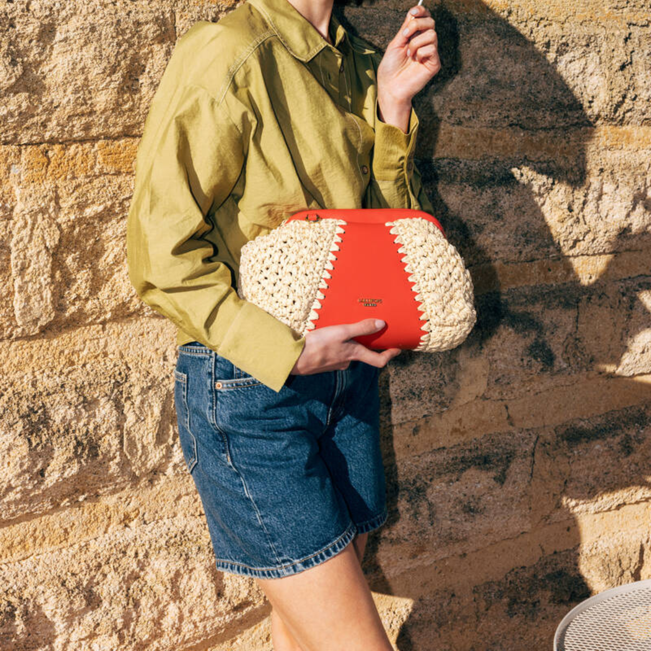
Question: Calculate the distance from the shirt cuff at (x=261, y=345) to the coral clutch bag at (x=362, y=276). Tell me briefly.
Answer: Straight line: 0.6 ft.

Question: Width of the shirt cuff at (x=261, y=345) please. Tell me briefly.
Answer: roughly 0.4 ft

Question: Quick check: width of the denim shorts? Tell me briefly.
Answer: The denim shorts: about 1.3 ft.

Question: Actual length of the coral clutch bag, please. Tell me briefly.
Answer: close to 1.2 ft

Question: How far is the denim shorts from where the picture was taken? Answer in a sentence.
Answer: It's roughly 5.7 ft from the lens.

